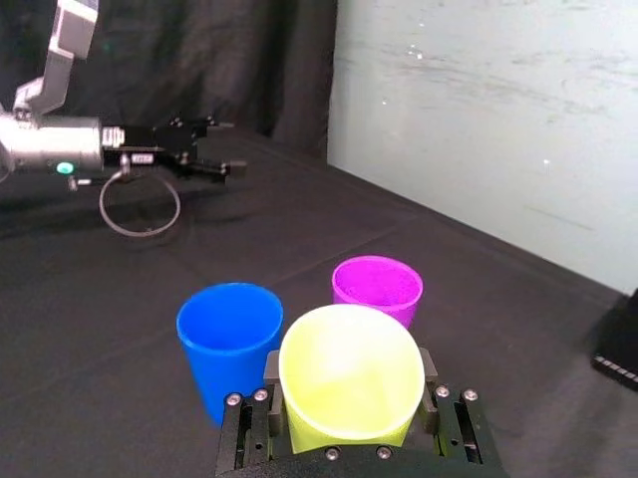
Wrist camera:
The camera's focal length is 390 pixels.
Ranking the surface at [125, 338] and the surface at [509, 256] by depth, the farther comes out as the surface at [509, 256].
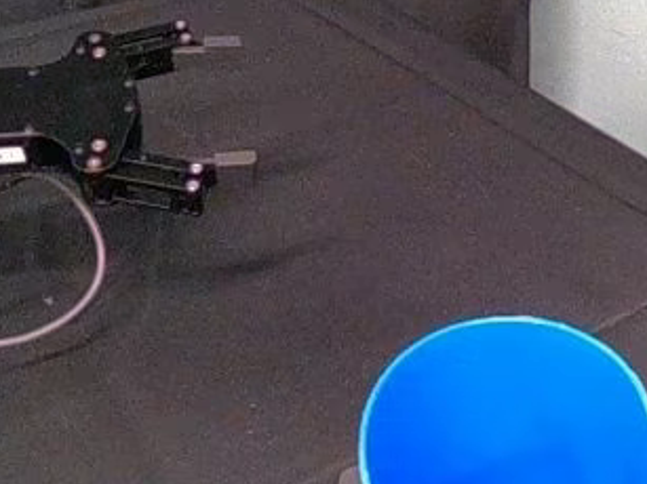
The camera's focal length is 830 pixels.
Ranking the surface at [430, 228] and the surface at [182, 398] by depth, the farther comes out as the surface at [430, 228].
